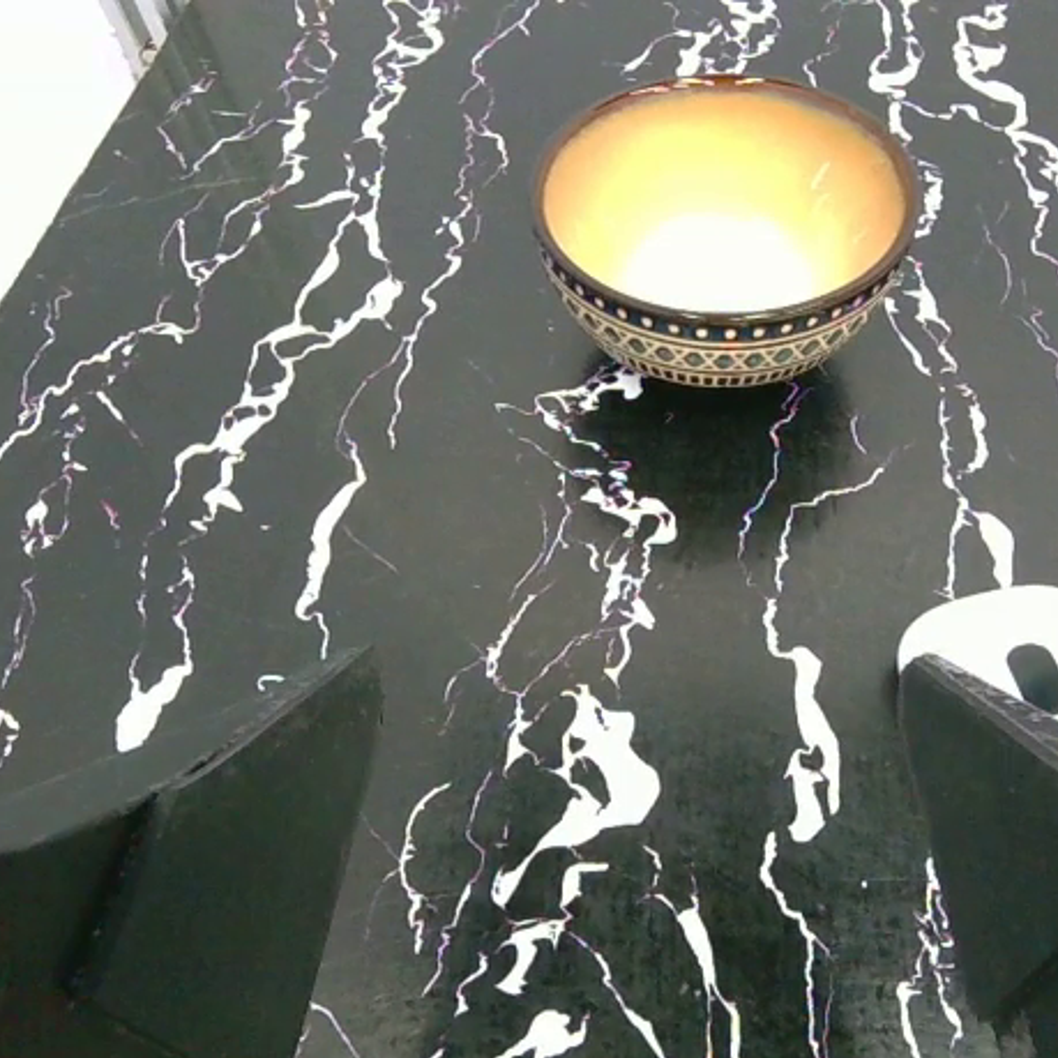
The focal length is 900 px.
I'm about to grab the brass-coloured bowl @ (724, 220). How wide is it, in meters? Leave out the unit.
0.104

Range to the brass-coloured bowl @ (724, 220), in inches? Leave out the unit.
11.7

